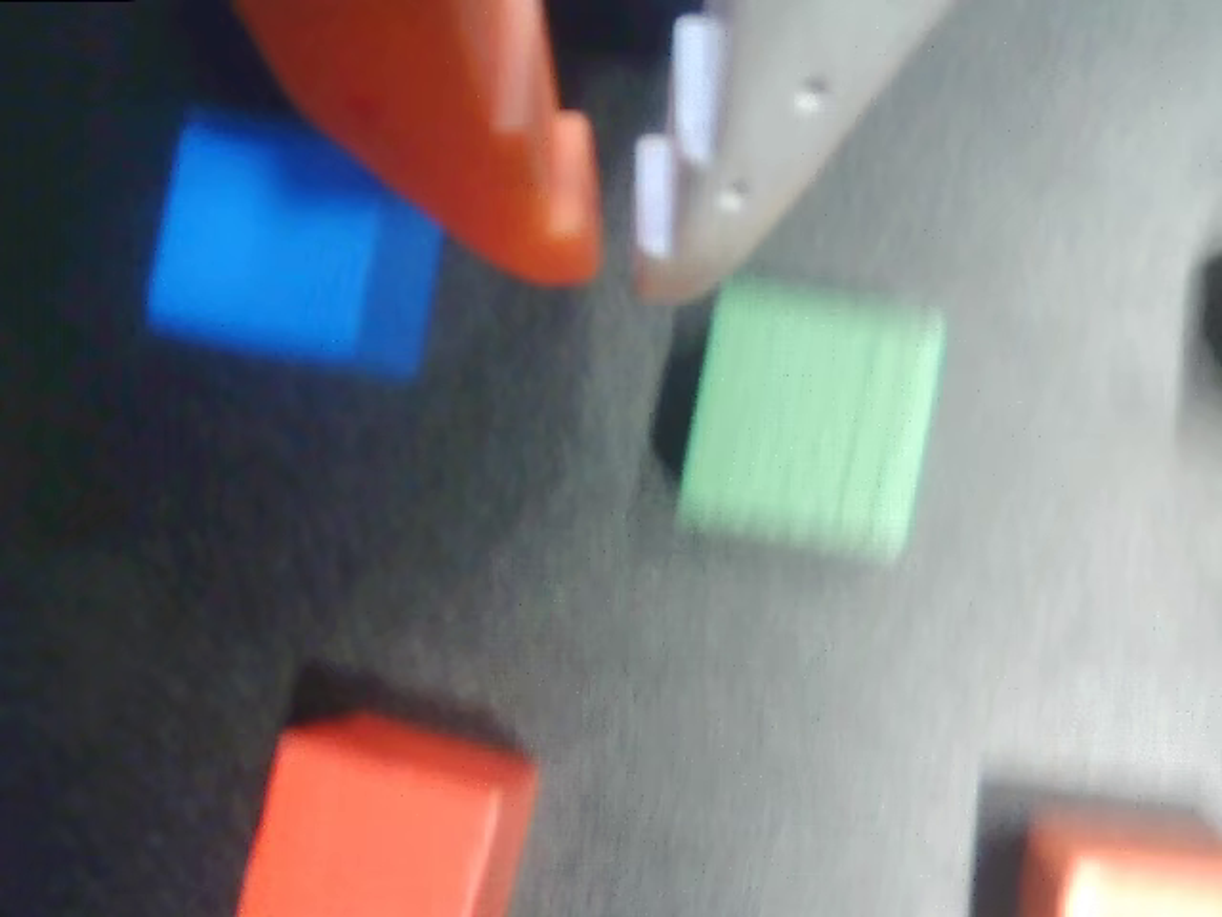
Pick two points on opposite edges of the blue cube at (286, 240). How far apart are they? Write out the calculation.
Real size ~ 4.3 cm
Endpoints: (162, 217), (436, 268)
Apparent size = sqrt((436 - 162)**2 + (268 - 217)**2) = 279 px
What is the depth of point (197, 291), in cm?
17.4
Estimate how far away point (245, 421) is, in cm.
20.5
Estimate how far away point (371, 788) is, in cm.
16.7
